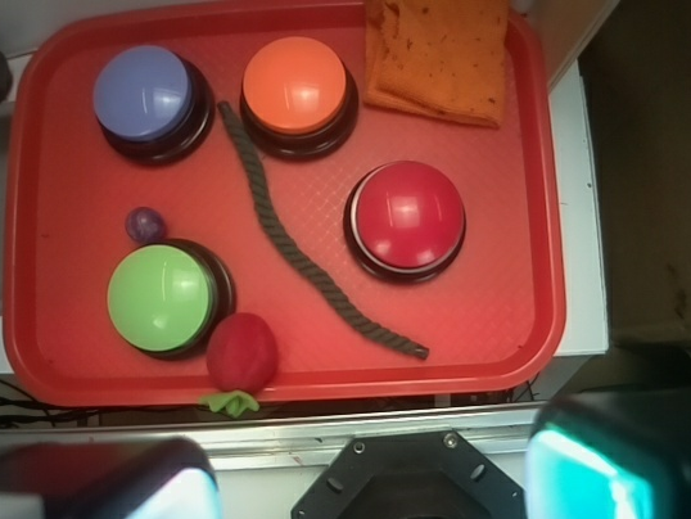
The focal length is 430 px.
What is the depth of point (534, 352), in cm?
29.8
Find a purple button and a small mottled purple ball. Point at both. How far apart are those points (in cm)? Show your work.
Purple button: at (144, 95), depth ~ 27.3 cm
Small mottled purple ball: at (144, 221), depth ~ 28.3 cm
Difference in the image plane ~ 8.4 cm
Depth difference = 28.3 - 27.3 = 1.0 cm
Distance = sqrt(difference in the image plane**2 + depth difference**2) = sqrt(8.4**2 + 1.0**2) = 8.5 cm
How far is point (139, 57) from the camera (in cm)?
27.3
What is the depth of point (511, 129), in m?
0.317
